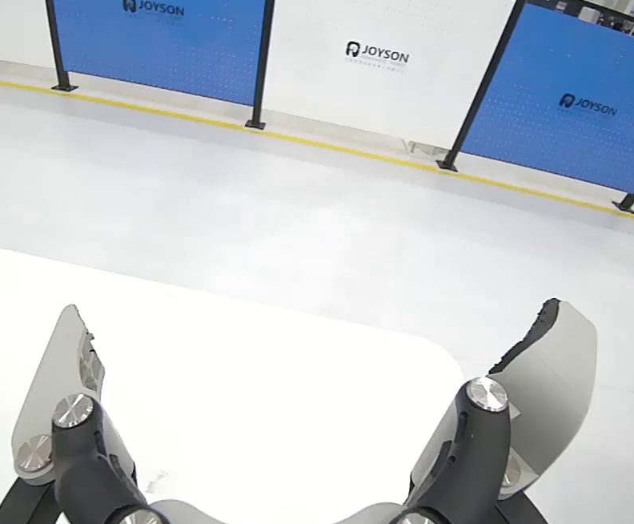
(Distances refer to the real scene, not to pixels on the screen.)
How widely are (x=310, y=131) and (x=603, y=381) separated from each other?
226.2 cm

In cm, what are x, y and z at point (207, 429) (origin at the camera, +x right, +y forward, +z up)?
(-10.6, 33.7, -15.6)

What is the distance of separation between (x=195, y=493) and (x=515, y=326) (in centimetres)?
165.8

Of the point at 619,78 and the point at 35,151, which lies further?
the point at 619,78

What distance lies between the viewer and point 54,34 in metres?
2.518

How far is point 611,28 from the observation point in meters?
2.370

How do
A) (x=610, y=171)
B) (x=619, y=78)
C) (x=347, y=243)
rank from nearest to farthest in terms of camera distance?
1. (x=347, y=243)
2. (x=619, y=78)
3. (x=610, y=171)

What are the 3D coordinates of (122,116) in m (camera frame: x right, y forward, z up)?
(-1.303, 2.466, 0.934)

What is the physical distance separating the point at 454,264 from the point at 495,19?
1603 millimetres

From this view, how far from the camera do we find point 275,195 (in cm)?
206.1

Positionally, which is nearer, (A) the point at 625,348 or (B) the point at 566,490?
(B) the point at 566,490

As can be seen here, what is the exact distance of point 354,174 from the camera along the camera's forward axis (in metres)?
2.432

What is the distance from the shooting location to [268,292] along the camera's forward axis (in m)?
1.519

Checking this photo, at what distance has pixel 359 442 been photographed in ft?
1.170

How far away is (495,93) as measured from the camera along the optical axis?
8.710 ft

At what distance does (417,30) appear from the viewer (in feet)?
8.029

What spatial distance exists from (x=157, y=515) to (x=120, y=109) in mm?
3004

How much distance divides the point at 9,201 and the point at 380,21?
227.2cm

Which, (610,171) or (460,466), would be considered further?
(610,171)

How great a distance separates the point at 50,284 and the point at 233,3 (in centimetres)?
254.3

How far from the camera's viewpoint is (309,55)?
2.571 metres

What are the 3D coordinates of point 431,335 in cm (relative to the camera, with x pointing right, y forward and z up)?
(42.0, 152.4, -30.4)

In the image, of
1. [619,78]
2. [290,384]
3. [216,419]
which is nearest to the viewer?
[216,419]
